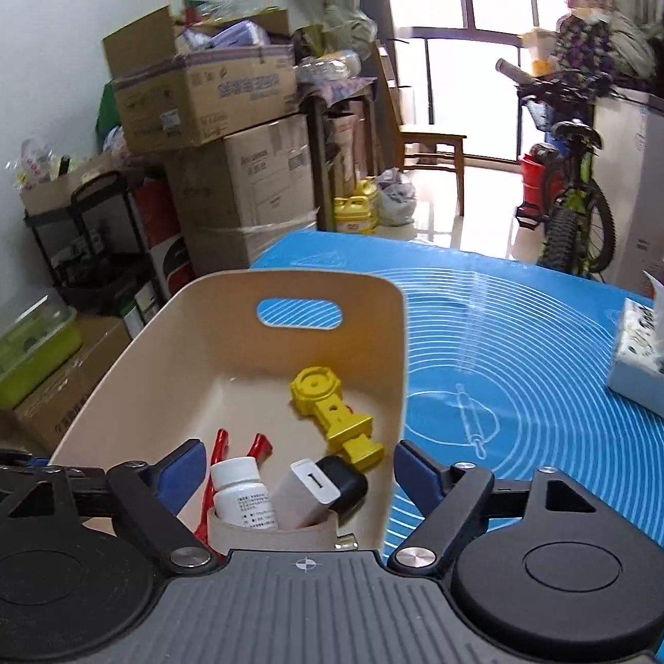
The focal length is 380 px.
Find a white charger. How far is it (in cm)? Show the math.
Pixel: (307, 493)
Endpoints: (279, 483), (328, 515)
Span in the image = √((328 - 279)² + (515 - 483)²) = 59 px
Real span ≈ 3.8 cm
Depth = focal length × real span / span in the image = 380 × 3.8 / 59 = 24.5 cm
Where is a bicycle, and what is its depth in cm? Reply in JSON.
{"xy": [573, 194], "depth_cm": 72.3}
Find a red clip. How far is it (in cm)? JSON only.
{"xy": [221, 444], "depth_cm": 31.6}
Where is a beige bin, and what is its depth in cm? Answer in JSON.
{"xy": [205, 337], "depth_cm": 36.3}
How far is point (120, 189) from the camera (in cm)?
87.2
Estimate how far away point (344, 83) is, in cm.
112.2
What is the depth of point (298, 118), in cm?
100.7
